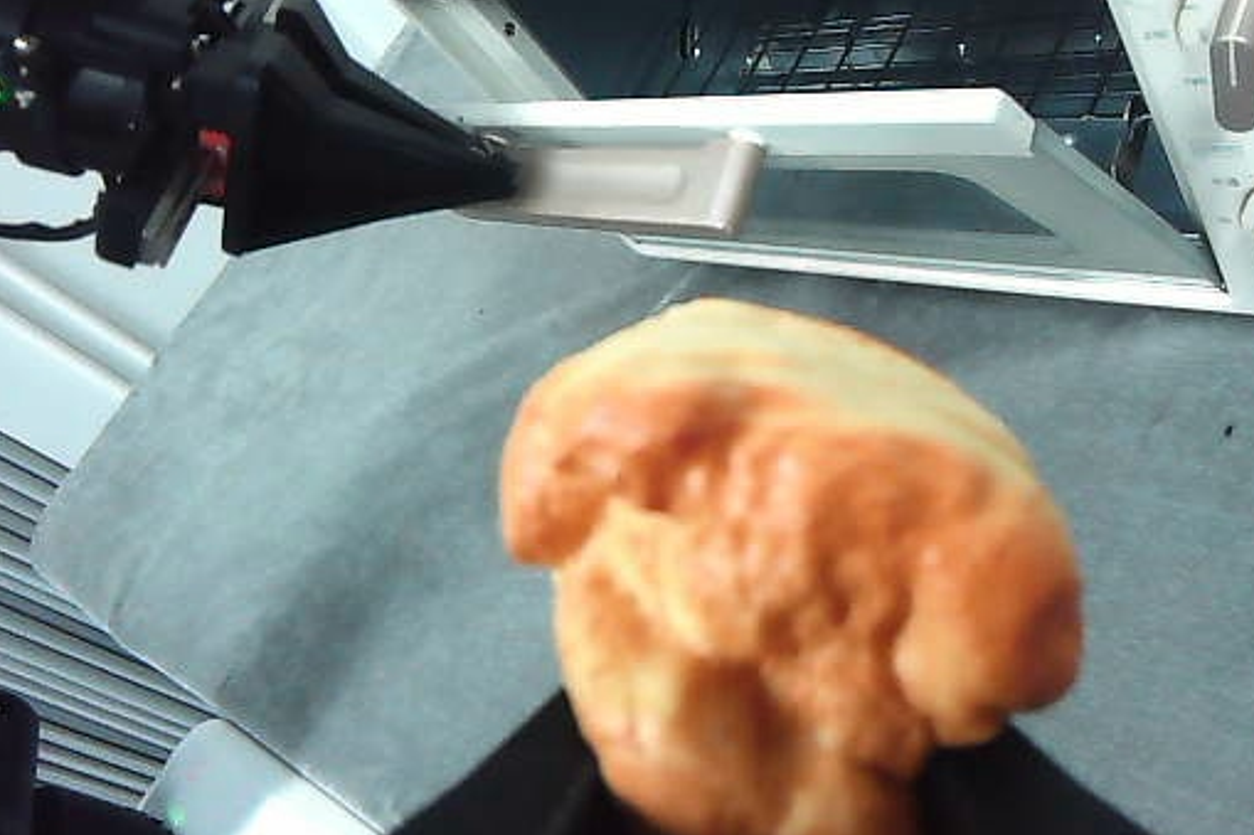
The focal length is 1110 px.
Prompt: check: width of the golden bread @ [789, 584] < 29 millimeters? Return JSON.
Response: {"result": false}

